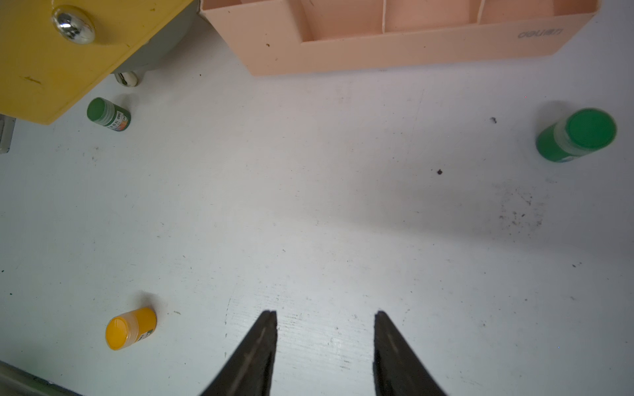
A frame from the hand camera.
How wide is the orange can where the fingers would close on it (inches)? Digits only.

1.3

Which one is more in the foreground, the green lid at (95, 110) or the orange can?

orange can

